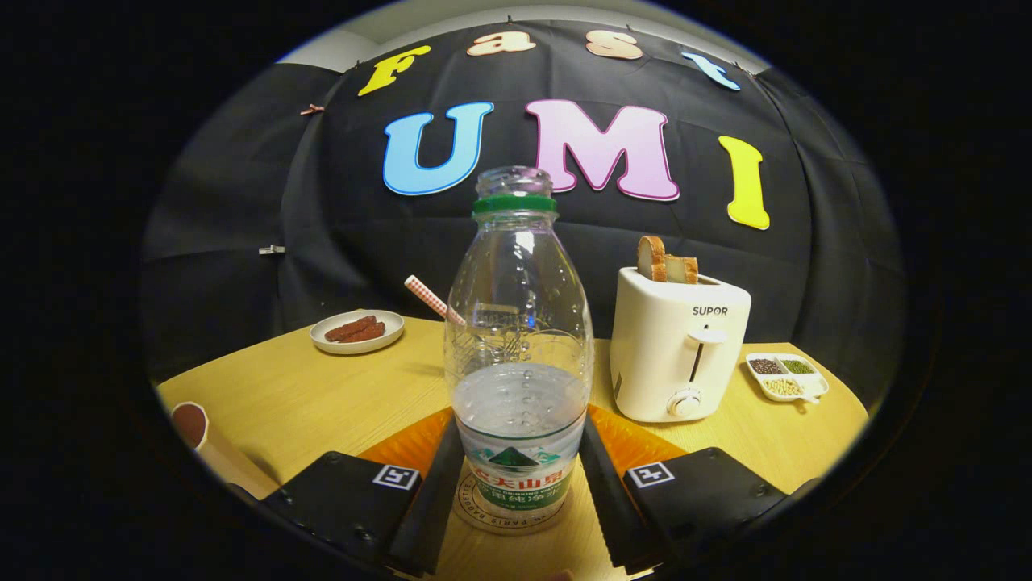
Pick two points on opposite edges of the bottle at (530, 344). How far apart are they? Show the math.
Actual size ≈ 6.0 cm
Endpoints: (445, 344), (592, 344)
Size in the image = 592 − 445 = 147 px
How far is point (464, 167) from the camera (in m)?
0.526
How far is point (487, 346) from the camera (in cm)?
9.4
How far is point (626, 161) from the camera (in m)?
0.452
